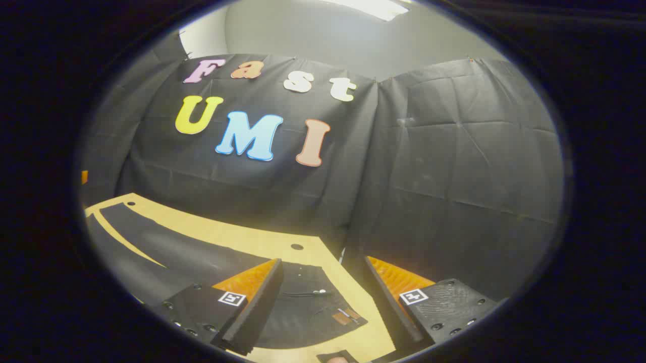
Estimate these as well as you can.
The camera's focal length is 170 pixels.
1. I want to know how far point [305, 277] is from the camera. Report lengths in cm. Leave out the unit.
44.6
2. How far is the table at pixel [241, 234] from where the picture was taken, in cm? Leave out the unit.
70.2
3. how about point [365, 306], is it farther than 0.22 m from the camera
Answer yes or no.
yes
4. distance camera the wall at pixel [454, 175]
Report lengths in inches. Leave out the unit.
18.7
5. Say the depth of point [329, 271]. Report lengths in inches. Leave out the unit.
20.5
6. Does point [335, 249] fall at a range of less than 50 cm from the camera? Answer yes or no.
no
